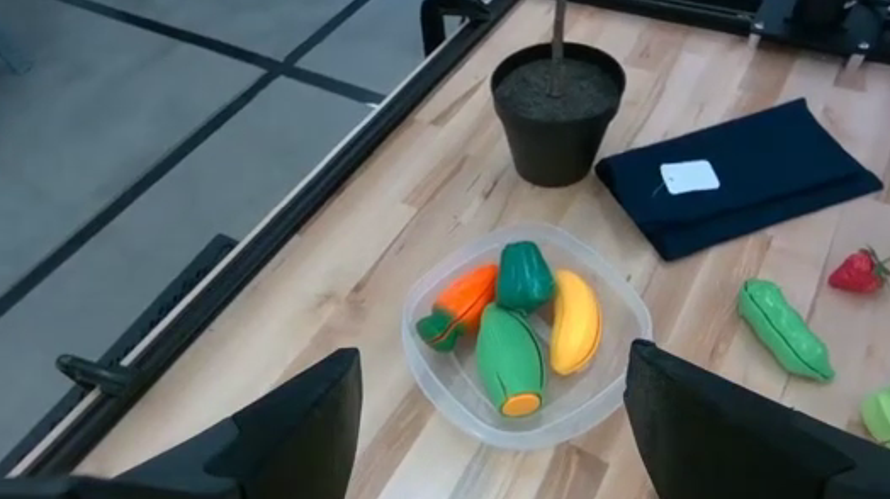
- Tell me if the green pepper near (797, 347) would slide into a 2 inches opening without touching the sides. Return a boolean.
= True
